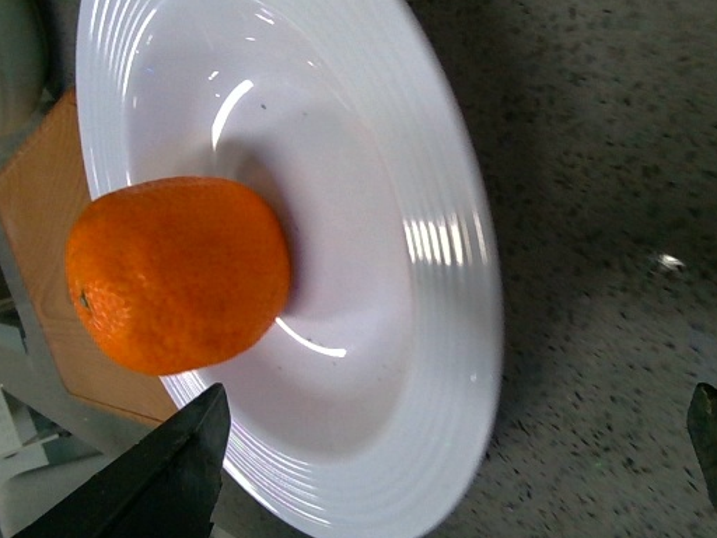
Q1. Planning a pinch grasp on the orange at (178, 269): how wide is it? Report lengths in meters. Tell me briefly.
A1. The real width of the orange at (178, 269) is roughly 0.072 m.

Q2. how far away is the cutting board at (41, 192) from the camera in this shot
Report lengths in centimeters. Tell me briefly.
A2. The distance between the lens and the cutting board at (41, 192) is 39.3 cm.

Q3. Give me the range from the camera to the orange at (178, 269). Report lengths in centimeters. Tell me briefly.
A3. The estimated depth of the orange at (178, 269) from the camera is 17.1 cm.

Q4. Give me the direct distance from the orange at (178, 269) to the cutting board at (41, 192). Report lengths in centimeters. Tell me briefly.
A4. Between the orange at (178, 269) and the cutting board at (41, 192), the distance is 29.6 cm.

